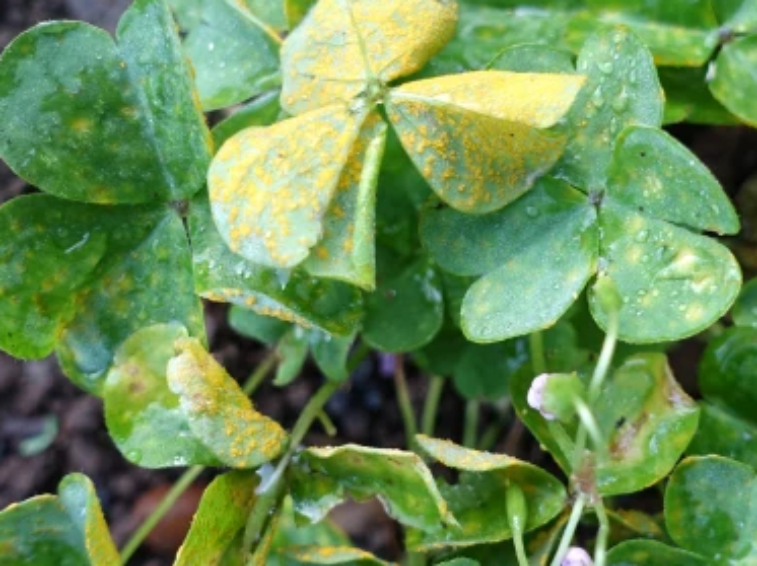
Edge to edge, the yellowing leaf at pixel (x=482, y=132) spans 15mm.
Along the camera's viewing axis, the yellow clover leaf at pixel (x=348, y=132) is 147mm out.
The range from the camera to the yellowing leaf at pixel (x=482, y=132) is 146mm.
